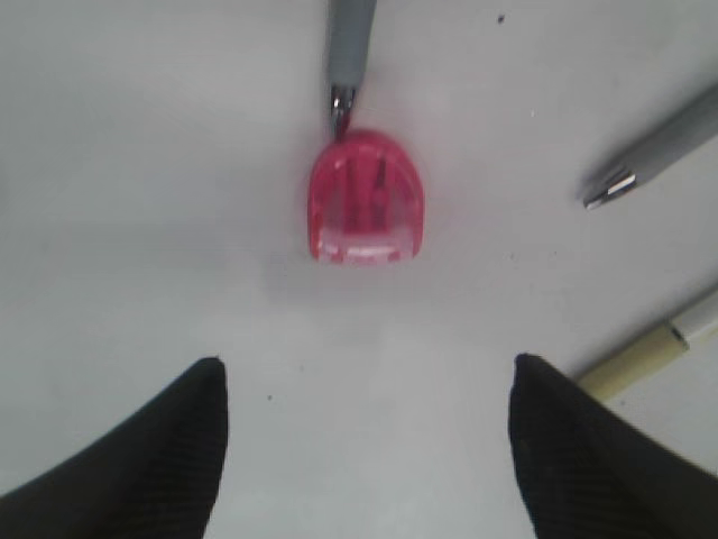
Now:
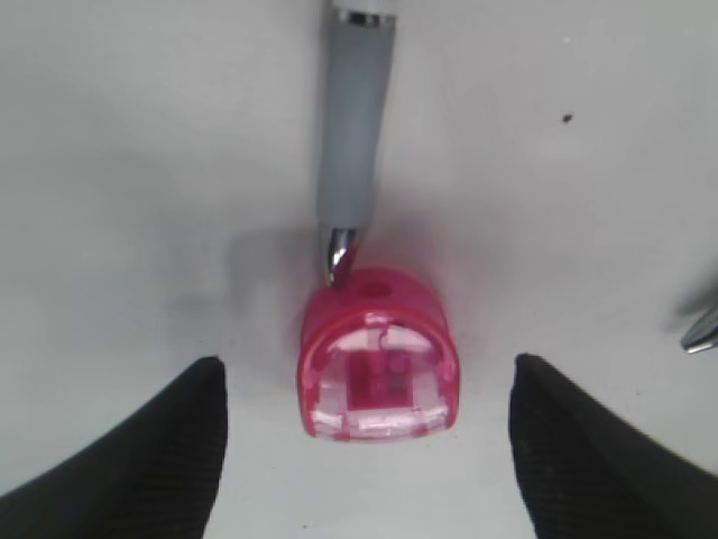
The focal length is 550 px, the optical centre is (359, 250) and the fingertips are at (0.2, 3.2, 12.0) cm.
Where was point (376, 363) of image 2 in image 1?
[364, 197]
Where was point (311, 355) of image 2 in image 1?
[317, 187]
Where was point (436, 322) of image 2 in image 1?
[408, 167]
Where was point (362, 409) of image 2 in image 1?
[353, 237]
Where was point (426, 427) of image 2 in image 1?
[399, 254]
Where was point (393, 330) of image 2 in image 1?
[377, 168]
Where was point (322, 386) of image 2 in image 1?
[324, 212]
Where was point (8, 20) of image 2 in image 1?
out of view
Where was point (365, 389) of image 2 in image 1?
[355, 219]
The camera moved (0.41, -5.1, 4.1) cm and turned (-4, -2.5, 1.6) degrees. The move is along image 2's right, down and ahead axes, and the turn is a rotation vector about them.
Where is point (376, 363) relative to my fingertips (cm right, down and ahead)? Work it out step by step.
In image 1: (364, 197)
Lens distortion: small
With the camera's turn undone = (364, 197) rotated by (4, 2.5, -1.6) degrees = (386, 157)
Parallax in y = 157 - 363 = -206 px
Pixels from centre = 157 - 250 = -93 px
Depth = (focal length * move down - pixels from centre * move ahead) / parallax = (550 * (-5.1) - (-93) * 4.1) / (-206) = (-2805 - (-381.3)) / (-206) = -2423.7 / (-206) = 11.8 cm
Right of the camera = (x - centre x) * depth / focal length = (376 - 359) * 11.8 / 550 = 0.4 cm
Down from the camera = (y - centre y) * depth / focal length = (363 - 250) * 11.8 / 550 = 2.4 cm
Offset = (right, down, depth) - fingertips = (0.4, 2.4, 11.8) - (0.2, 3.2, 12.0) = (0.2, -0.8, -0.2) cm
Is that point where the fingertips would close? yes
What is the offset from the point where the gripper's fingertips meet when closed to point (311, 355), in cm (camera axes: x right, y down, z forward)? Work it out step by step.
In image 1: (317, 187)
Lens distortion: small
With the camera's turn undone = (317, 187) rotated by (4, 2.5, -1.6) degrees = (338, 149)
Parallax in y = 149 - 355 = -206 px
Pixels from centre = 149 - 250 = -101 px
Depth = (focal length * move down - pixels from centre * move ahead) / parallax = (550 * (-5.1) - (-101) * 4.1) / (-206) = (-2805 - (-414.1)) / (-206) = -2390.9 / (-206) = 11.6 cm
Right of the camera = (x - centre x) * depth / focal length = (311 - 359) * 11.6 / 550 = -1.0 cm
Down from the camera = (y - centre y) * depth / focal length = (355 - 250) * 11.6 / 550 = 2.2 cm
Offset = (right, down, depth) - fingertips = (-1.0, 2.2, 11.6) - (0.2, 3.2, 12.0) = (-1.2, -1.0, -0.4) cm
Is that point where the fingertips would close? maybe
